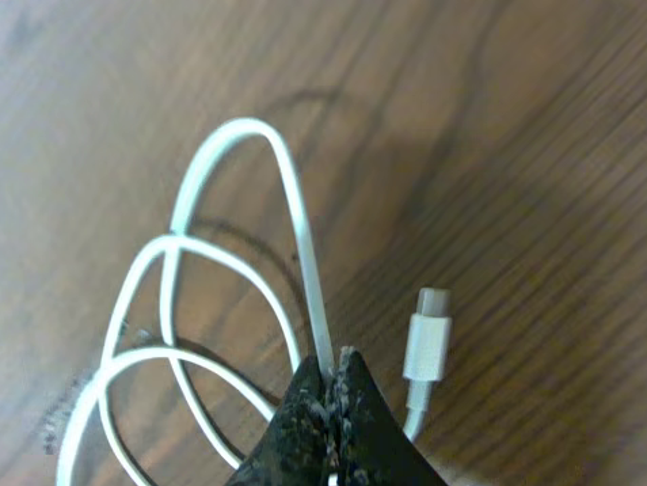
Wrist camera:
Q1. Could you estimate how far the surface at (243, 401) is from the camera? (Unit: mm) Tell me briefly.
A1. Relative to the camera, the surface at (243, 401) sits at a depth of 147 millimetres.

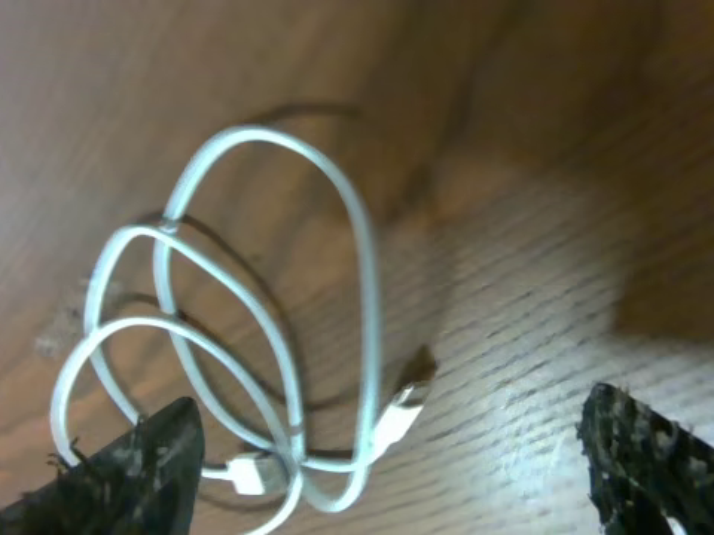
Q2. Could you estimate how far the surface at (359, 51) is from the camera? (Unit: mm) Tell me briefly.
A2. Relative to the camera, the surface at (359, 51) sits at a depth of 118 millimetres.

